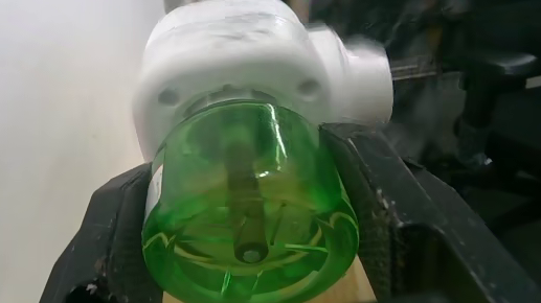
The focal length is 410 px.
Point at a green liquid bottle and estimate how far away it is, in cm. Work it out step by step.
Position in the image: (251, 224)
Edge pixels: (147, 207), (351, 207)
Size in the image = 351 - 147 = 204 px
Actual size ~ 3.9 cm
Distance = focal length * actual size / size in the image = 410 * 3.9 / 204 = 7.8 cm
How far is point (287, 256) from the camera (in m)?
0.09
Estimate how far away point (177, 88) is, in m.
0.10
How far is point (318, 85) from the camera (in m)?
0.10
